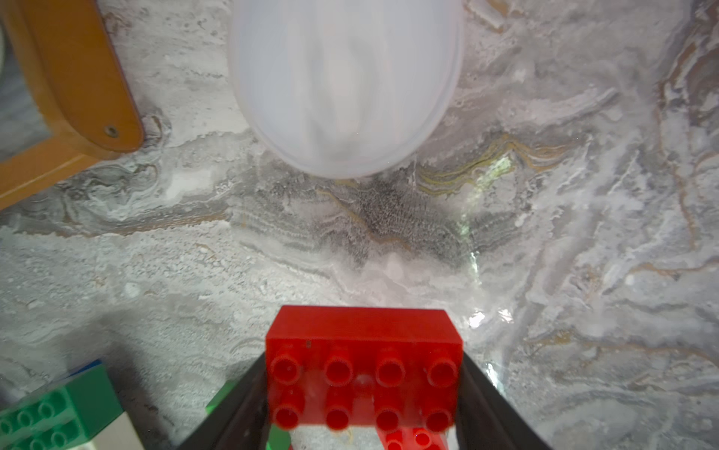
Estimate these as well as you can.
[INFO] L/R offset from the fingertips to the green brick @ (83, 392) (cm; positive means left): 16
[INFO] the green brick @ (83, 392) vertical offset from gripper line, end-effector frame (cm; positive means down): 6
